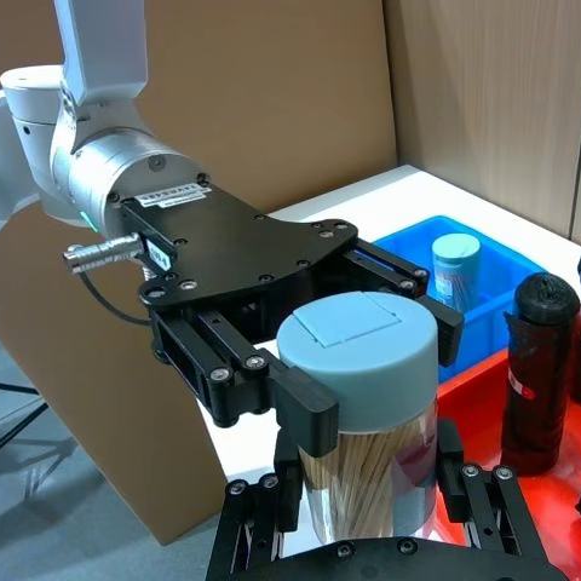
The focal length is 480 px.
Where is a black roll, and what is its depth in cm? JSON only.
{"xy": [546, 305], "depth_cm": 27.9}
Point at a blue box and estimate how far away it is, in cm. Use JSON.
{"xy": [506, 266], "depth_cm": 49.7}
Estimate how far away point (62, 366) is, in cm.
74.2
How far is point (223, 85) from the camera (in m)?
0.70
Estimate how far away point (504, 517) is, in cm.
13.1
